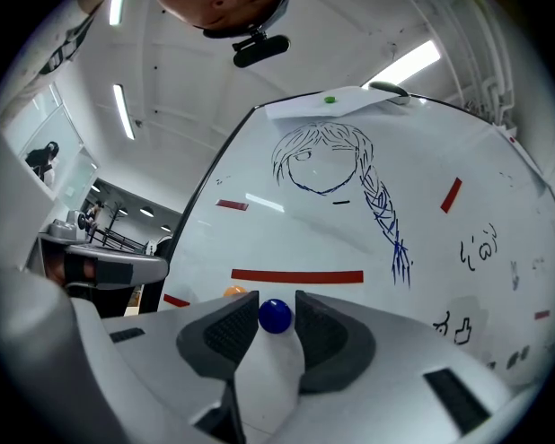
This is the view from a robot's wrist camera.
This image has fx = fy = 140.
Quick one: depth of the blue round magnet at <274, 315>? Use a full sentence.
The camera sees the blue round magnet at <274, 315> at a depth of 10.0cm.

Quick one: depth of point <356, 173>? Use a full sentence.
The camera sees point <356, 173> at a depth of 14.5cm.

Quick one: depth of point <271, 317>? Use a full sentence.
The camera sees point <271, 317> at a depth of 9.9cm.

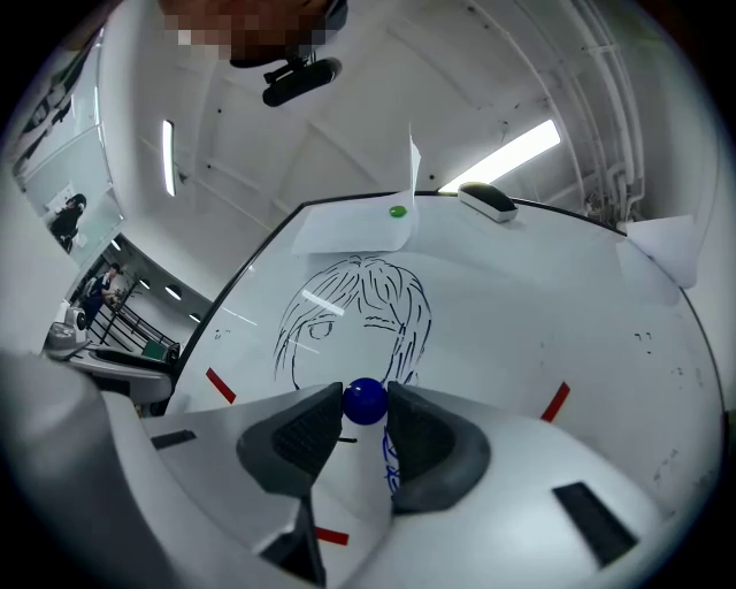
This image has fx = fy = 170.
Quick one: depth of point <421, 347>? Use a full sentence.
The camera sees point <421, 347> at a depth of 13.9cm.

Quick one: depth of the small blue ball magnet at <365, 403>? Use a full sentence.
The camera sees the small blue ball magnet at <365, 403> at a depth of 10.1cm.

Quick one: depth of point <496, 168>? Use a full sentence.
The camera sees point <496, 168> at a depth of 97.0cm.

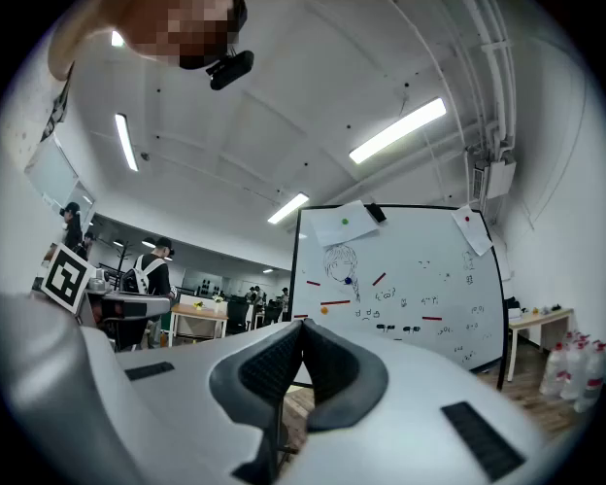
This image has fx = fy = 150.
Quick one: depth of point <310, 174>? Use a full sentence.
The camera sees point <310, 174> at a depth of 294.4cm.

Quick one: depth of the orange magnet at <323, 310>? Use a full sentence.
The camera sees the orange magnet at <323, 310> at a depth of 59.2cm.

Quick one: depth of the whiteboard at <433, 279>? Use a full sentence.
The camera sees the whiteboard at <433, 279> at a depth of 52.9cm.

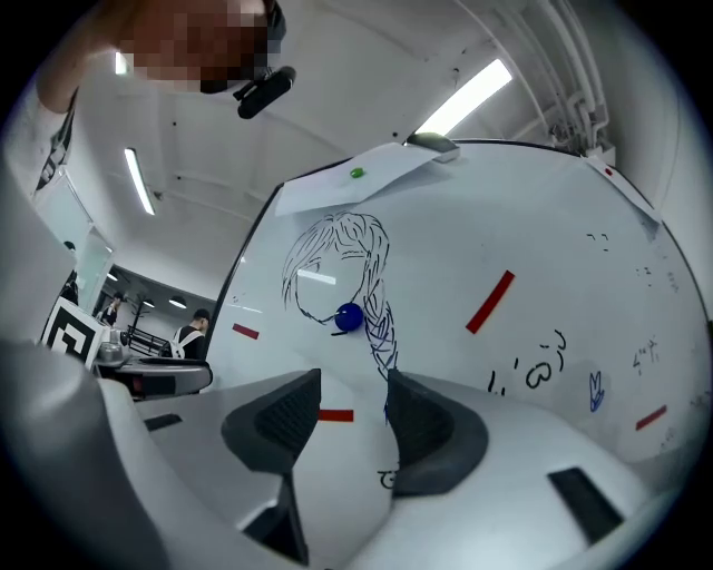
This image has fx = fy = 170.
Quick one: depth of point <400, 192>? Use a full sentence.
The camera sees point <400, 192> at a depth of 24.5cm.

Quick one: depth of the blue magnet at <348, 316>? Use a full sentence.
The camera sees the blue magnet at <348, 316> at a depth of 16.1cm.

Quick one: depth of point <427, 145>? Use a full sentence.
The camera sees point <427, 145> at a depth of 26.1cm.

